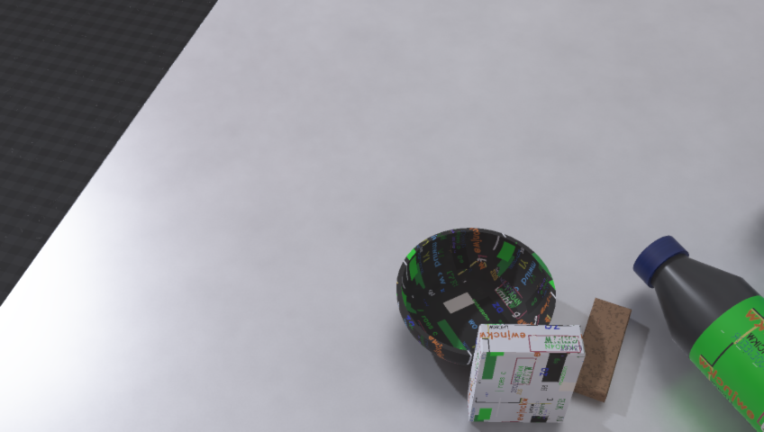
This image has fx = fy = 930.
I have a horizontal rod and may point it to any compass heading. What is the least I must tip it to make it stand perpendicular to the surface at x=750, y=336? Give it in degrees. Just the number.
67
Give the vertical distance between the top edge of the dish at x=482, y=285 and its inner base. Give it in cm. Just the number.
2.8
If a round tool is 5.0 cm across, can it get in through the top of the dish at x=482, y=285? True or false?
true
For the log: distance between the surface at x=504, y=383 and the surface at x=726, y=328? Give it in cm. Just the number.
12.2
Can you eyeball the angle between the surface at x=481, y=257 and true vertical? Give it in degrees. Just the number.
33
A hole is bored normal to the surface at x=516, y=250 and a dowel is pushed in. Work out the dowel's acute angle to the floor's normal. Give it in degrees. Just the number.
83
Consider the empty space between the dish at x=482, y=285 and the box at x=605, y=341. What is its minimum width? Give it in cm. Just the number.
2.3
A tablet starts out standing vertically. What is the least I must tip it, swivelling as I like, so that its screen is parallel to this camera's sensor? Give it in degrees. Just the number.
49
